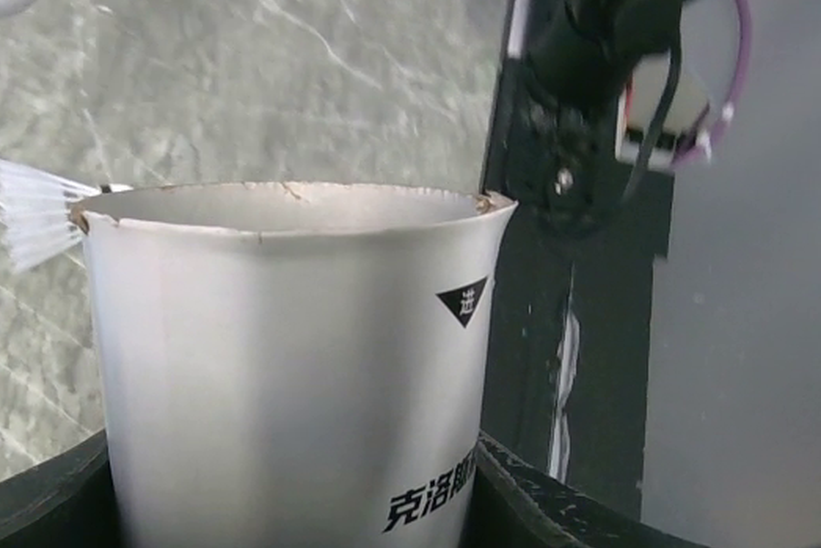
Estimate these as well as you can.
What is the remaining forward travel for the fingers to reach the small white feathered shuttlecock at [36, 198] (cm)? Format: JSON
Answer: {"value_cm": 23.1}
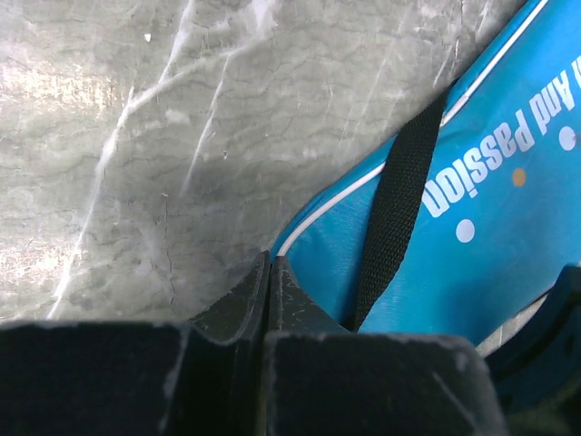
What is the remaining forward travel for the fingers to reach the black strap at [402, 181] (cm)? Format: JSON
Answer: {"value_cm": 4.1}
